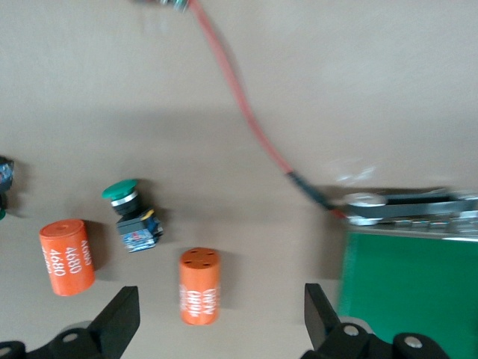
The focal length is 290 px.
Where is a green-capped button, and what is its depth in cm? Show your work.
Location: (120, 190)
Edges: (104, 198), (136, 181)
Size in pixels = sqrt((136 - 104)**2 + (198 - 181)**2) = 36 px
Physical size ~ 3.7 cm
Depth = focal length * physical size / size in pixels = 290 * 3.7 / 36 = 29.8 cm
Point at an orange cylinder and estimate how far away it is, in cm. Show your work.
Location: (63, 238)
Edges: (59, 220), (76, 293)
Size in pixels = sqrt((76 - 59)**2 + (293 - 220)**2) = 75 px
Physical size ~ 9.0 cm
Depth = focal length * physical size / size in pixels = 290 * 9.0 / 75 = 34.8 cm
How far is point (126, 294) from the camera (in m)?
0.14
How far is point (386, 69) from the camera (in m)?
0.26
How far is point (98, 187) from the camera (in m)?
0.34
